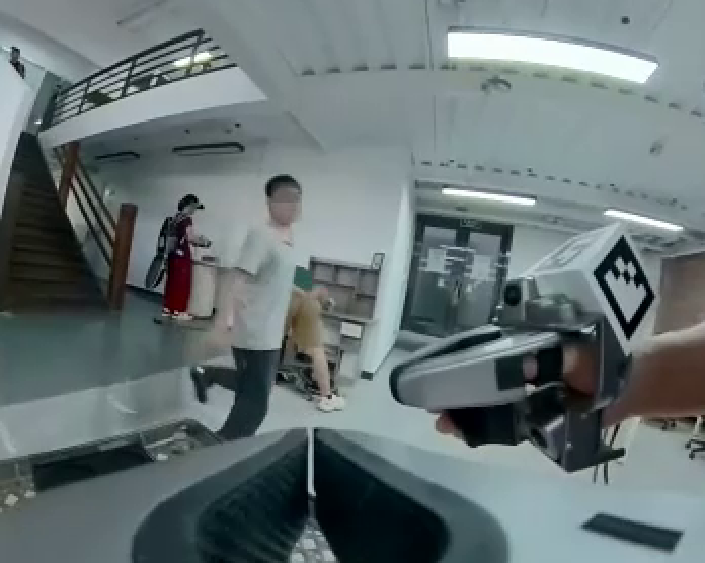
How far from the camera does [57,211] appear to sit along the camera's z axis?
10.441 ft

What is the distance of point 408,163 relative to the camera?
3.720 meters

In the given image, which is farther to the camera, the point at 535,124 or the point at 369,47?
the point at 535,124

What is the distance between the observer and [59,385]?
3.741 ft

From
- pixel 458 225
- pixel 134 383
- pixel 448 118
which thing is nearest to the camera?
pixel 134 383

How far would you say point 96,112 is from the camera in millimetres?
3280

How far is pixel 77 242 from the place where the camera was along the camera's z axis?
3178 mm

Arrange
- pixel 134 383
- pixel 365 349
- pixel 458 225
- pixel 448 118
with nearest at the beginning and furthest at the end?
pixel 134 383 < pixel 448 118 < pixel 365 349 < pixel 458 225

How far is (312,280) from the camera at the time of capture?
143.76 inches

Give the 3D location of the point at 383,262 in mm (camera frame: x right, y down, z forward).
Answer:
(358, -218, 3470)

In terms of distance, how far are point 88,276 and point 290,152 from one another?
3088 mm

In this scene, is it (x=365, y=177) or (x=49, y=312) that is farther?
(x=365, y=177)

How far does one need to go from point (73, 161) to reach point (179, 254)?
8.729 ft

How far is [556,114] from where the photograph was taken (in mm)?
2372

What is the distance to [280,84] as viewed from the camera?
7.468ft

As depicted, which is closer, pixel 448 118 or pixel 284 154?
pixel 448 118

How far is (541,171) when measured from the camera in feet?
11.676

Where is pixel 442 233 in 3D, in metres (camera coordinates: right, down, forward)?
(1.751, -0.917, 5.853)

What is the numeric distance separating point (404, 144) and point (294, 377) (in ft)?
9.598

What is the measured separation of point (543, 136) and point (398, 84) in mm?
1688

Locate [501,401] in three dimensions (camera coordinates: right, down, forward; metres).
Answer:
(0.094, 0.074, 0.177)

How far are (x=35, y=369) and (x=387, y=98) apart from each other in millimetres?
3252

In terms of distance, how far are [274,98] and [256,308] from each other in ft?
6.905
